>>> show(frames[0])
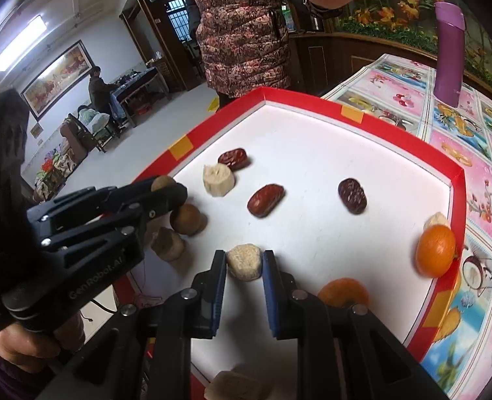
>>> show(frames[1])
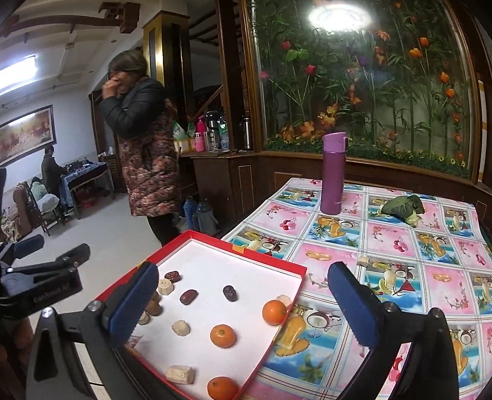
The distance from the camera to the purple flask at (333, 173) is 19 inches.
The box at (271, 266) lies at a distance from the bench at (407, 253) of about 12 inches.
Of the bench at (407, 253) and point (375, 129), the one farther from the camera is point (375, 129).
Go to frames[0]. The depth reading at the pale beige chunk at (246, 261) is 5 inches.
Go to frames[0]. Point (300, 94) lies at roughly 8 inches from the camera.
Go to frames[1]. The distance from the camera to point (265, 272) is 13 inches.
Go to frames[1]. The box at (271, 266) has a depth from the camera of 14 inches.
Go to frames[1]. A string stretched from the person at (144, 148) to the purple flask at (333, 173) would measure 33 inches.
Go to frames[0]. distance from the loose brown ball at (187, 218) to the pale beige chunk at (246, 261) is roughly 2 inches
